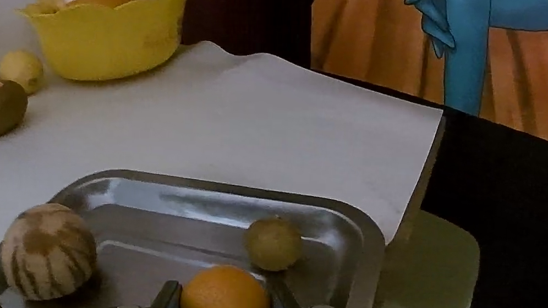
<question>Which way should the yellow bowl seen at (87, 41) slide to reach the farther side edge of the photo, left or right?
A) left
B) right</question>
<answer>B) right</answer>
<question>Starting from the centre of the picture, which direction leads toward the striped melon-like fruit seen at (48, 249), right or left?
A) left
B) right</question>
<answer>A) left</answer>
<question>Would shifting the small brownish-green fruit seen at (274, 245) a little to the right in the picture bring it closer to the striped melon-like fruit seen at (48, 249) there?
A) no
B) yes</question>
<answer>A) no</answer>
